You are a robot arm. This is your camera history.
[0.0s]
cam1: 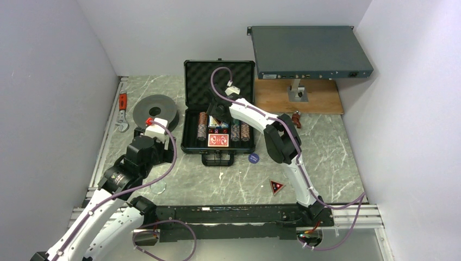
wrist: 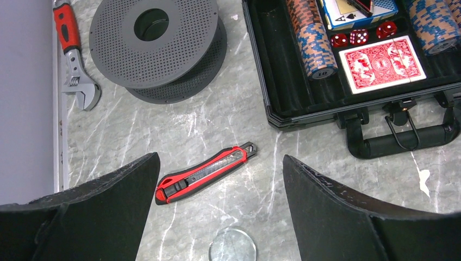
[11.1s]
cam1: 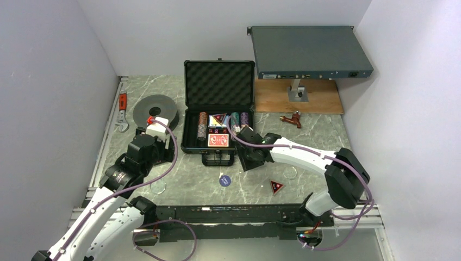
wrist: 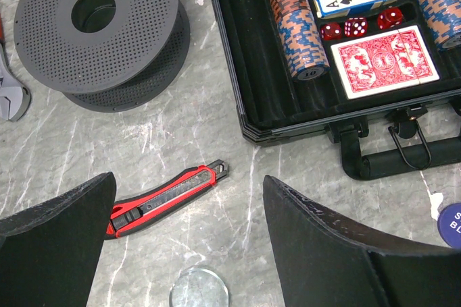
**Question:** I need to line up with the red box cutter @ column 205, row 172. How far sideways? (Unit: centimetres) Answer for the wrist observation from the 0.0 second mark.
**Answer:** My estimate is 2.8 cm left.

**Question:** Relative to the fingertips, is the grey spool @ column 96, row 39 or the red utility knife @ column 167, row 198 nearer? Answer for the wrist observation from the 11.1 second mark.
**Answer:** Should be the red utility knife.

